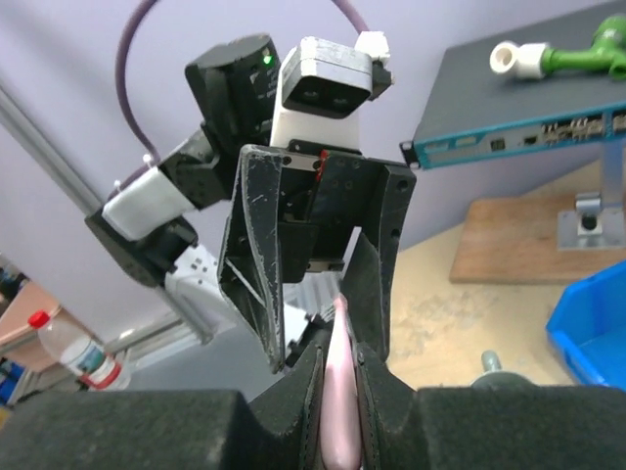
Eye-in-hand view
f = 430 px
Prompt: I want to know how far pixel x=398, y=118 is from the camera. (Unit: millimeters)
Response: 759 millimeters.

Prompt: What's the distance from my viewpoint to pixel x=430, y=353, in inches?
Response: 25.5 inches.

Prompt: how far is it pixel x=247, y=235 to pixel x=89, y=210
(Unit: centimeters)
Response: 57.9 centimeters.

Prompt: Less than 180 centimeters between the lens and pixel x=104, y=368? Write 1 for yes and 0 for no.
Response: 1

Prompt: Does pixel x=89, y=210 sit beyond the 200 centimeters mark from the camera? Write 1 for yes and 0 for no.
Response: 0

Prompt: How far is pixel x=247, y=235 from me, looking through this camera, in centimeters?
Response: 26.4 centimeters.

